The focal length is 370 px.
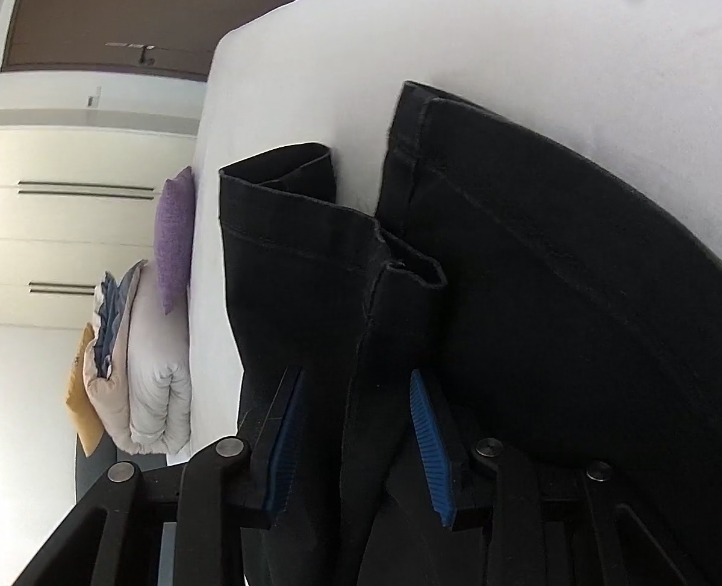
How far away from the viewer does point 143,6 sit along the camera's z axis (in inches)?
71.88

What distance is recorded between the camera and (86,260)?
88.61 inches

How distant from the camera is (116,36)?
6.132 feet

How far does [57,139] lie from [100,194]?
20.99 inches

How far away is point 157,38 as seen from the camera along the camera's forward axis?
6.691 feet

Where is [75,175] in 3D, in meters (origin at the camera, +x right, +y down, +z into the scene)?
(-1.939, -0.772, 1.895)

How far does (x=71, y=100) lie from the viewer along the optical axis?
1.964m

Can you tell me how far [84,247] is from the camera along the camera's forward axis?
2.194 meters

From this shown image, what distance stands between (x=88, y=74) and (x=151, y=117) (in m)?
0.732

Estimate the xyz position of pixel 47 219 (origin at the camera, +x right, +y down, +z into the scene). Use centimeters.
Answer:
(-225.2, -49.8, 193.7)

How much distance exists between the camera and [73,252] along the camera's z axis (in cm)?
216.9

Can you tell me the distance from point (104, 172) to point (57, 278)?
97.9 cm

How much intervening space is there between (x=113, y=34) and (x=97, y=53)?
19.5cm

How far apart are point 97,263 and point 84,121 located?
1058mm

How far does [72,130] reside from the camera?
171.7 cm

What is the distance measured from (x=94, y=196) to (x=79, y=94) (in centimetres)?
94.7

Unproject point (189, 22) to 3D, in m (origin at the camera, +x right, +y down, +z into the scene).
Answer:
(-1.317, -2.049, 2.070)

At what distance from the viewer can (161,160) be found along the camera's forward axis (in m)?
2.140
